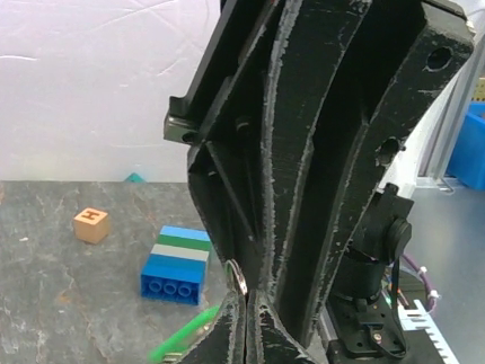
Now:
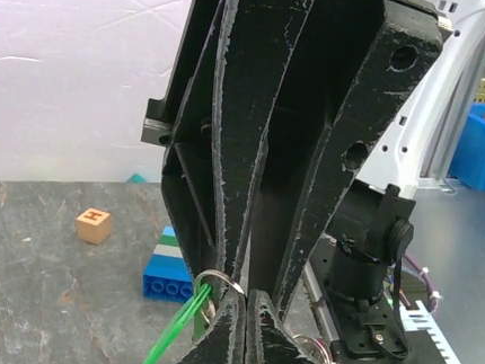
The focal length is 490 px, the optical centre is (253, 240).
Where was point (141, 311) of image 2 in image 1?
[139, 311]
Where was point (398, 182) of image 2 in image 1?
[397, 180]
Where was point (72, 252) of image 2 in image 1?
[70, 252]
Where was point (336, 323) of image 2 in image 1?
[334, 323]
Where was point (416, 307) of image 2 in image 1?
[414, 306]
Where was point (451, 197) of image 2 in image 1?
[449, 196]
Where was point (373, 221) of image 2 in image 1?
[371, 220]
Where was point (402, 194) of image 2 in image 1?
[400, 193]
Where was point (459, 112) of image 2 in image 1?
[457, 111]
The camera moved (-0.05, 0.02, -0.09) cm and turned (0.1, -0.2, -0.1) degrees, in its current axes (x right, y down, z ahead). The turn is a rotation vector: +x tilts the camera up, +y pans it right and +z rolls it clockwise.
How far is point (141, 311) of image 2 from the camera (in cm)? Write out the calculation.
Same point in image 1: (139, 311)
Lens distortion: small
With the camera's turn undone = (139, 311) rotated by (-0.1, 0.2, 0.1) degrees = (141, 312)
Shift in y = 312 - 311 = 1 px, too small to triangulate
Depth by eye: about 51.4 cm
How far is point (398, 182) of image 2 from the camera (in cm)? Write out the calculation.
Same point in image 1: (397, 180)
Lens distortion: small
With the camera's turn undone = (397, 180) rotated by (-0.1, 0.2, 0.1) degrees = (399, 181)
Shift in x = 399 - 398 = 1 px, too small to triangulate
Depth by eye: about 45.7 cm
